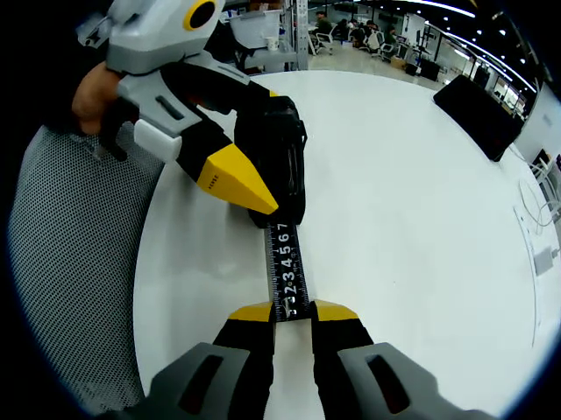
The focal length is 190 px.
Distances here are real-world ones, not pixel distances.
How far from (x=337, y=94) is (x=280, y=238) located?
29.5 centimetres

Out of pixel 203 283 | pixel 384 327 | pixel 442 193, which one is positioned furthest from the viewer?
pixel 442 193

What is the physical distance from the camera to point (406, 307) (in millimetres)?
113

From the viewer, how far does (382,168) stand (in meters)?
0.183

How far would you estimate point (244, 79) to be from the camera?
0.133m

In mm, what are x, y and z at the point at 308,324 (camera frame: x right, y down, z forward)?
(15, 77, 116)

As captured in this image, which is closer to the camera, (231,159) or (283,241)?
(231,159)

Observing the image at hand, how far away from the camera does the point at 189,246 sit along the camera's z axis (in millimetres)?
152

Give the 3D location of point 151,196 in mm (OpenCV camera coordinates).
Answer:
(-188, -27, 206)

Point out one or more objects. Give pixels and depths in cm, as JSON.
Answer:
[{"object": "case", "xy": [279, 157], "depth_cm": 11.1}]

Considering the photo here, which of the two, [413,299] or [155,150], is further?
[413,299]

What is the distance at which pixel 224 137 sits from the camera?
9.9 centimetres

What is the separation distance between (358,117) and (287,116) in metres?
0.191

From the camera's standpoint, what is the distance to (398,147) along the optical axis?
7.89 inches

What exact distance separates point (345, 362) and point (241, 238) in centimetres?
12.5

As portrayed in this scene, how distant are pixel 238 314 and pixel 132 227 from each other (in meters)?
0.195

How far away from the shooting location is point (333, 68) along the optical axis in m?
2.276

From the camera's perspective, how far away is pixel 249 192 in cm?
10.3
